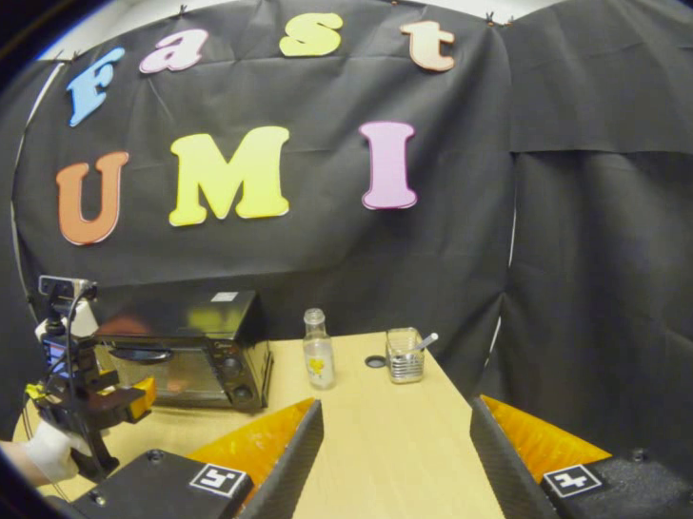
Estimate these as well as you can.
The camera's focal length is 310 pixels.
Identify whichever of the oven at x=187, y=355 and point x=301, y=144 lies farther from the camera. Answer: Point x=301, y=144 is more distant.
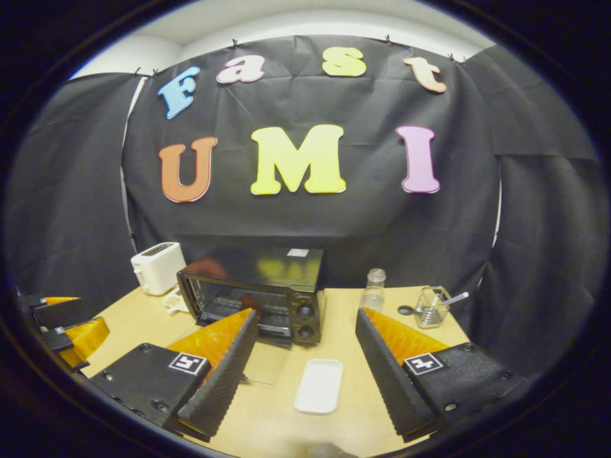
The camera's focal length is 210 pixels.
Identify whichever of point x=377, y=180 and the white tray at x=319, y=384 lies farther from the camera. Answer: Point x=377, y=180 is more distant.
